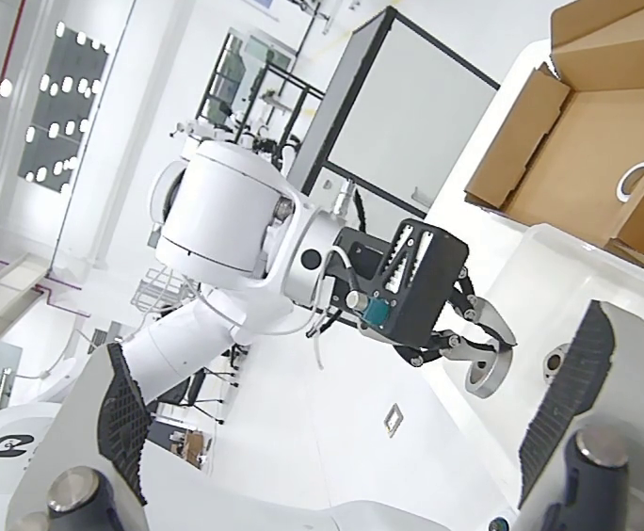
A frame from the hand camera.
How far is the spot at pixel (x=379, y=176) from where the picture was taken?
1.1 metres

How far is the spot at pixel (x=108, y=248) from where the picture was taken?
6.1 metres

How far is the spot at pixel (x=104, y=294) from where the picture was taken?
6.2 metres

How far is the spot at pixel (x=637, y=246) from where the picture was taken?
0.4 metres

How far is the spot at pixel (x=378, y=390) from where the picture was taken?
2.4 metres

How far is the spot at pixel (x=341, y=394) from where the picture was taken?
2.8 metres

